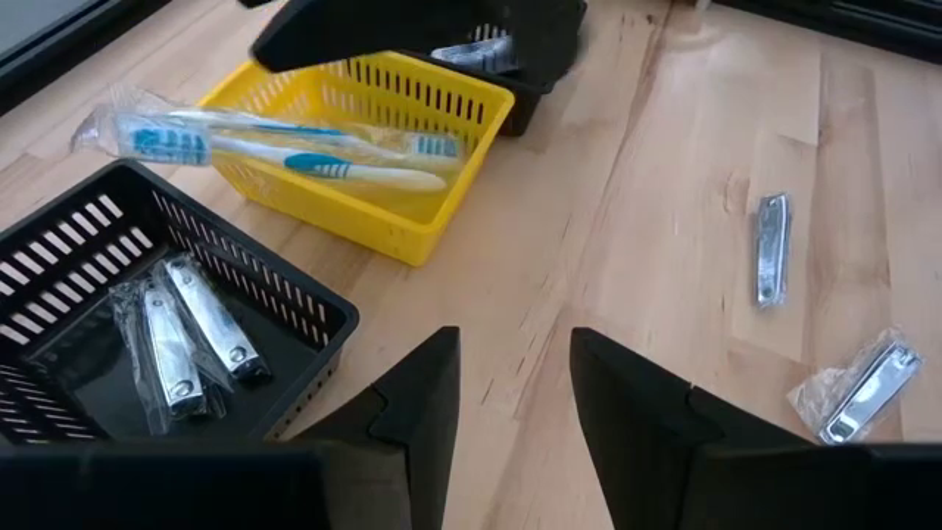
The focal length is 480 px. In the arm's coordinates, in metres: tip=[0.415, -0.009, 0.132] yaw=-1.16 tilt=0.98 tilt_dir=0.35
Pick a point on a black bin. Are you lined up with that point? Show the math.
Black bin: pixel (89, 249)
Spot straight below the gripper: (470, 479)
Gap right in the picture ≈ -0.191 m
Gap up in the picture ≈ 0.095 m
Picture right, in the arm's axes = (cos(yaw), sin(yaw)) = (cos(-1.16), sin(-1.16)) = (0.399, -0.917)
Picture up, in the arm's axes = (-sin(yaw), cos(yaw)) = (0.917, 0.399)
Move = gap right * picture right + gap up * picture up = -0.191 * (0.399, -0.917) + 0.095 * (0.917, 0.399) = (0.011, 0.213) m
Target = tip + move = (0.415, -0.009) + (0.011, 0.213) = (0.426, 0.204) m
Distance to move = sqrt(0.011^2 + 0.213^2) = 0.213 m
Lined up (within 0.02 m)? 0.213 >= 0.02, so no
